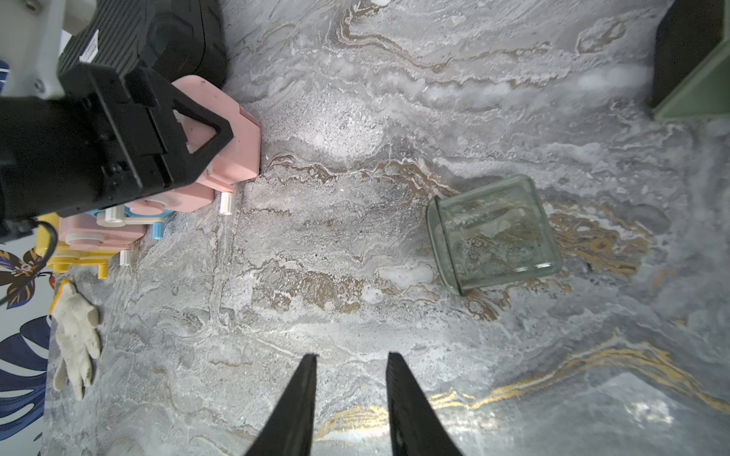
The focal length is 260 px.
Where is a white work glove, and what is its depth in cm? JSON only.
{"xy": [74, 314], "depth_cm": 43.8}
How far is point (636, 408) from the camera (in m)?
0.12
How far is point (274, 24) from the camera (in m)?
0.29
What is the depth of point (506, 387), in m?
0.14
